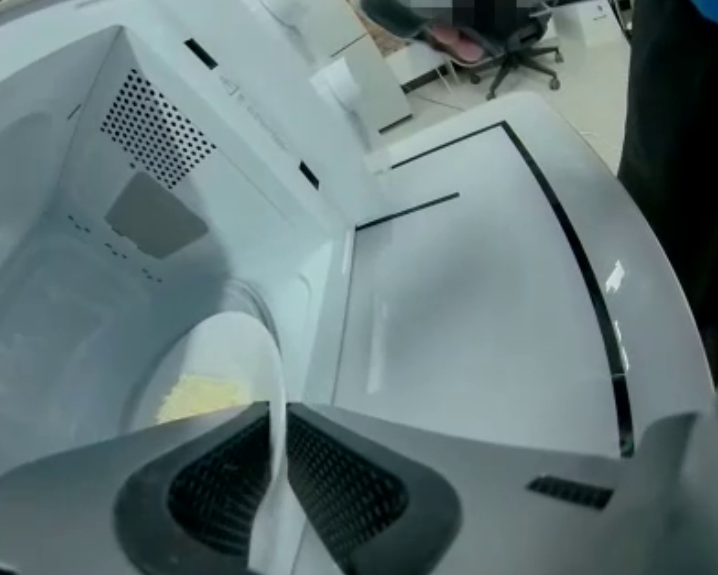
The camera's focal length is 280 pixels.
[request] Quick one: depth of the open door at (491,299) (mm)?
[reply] Its depth is about 160 mm.
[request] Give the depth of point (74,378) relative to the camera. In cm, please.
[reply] 18.1 cm, roughly.
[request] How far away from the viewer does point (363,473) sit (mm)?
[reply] The camera is 72 mm from point (363,473).
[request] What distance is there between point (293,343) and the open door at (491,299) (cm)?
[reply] It comes to 11.4 cm.
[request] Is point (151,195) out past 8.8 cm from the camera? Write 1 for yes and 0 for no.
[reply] 1
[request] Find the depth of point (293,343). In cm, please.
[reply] Close to 15.1 cm.
